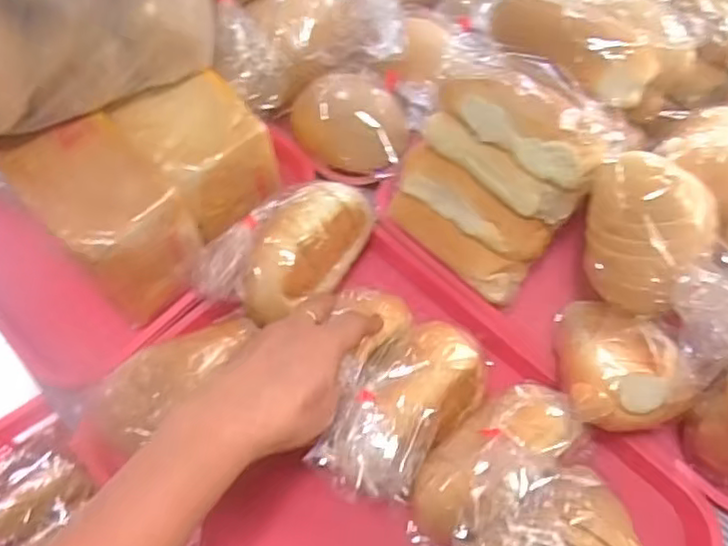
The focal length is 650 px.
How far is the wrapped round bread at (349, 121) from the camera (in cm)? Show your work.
Edges: (291, 129), (410, 129)
Physical span ≈ 11.0 cm
Span in the image = 410 − 291 = 119 px
Distance from the camera = focal length × physical span ÷ span in the image = 650 × 11.0 ÷ 119 = 60.1 cm
